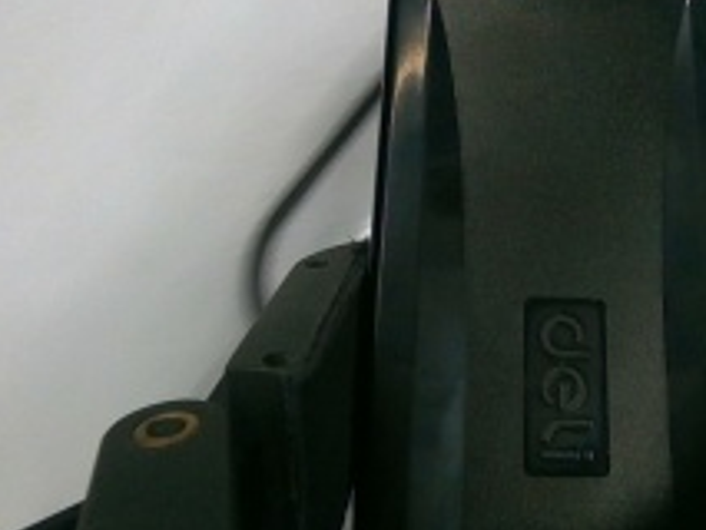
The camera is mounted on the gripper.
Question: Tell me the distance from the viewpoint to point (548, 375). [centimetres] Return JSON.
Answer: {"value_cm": 7.3}

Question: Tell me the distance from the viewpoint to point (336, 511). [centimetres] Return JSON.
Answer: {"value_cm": 7.5}

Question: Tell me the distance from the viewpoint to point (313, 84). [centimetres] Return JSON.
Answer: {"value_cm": 14.1}

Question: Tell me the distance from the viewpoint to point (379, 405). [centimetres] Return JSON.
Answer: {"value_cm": 7.6}

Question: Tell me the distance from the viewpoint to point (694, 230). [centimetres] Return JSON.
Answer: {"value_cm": 7.5}

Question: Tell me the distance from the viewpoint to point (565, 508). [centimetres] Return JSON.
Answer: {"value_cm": 6.9}

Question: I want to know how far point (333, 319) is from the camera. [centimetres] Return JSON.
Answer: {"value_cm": 7.5}

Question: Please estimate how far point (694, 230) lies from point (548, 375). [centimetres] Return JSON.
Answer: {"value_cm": 2.4}

